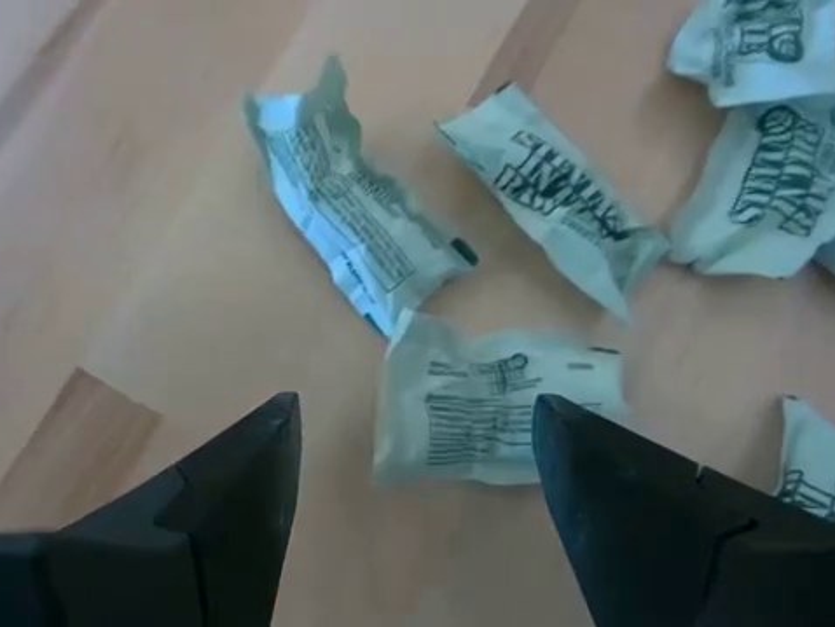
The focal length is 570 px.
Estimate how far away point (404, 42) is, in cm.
13.2
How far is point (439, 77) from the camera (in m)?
0.13
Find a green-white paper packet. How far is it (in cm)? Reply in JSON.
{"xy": [563, 203], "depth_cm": 11.9}
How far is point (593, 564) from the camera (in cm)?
8.4
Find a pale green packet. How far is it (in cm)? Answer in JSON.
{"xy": [795, 154], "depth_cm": 12.2}
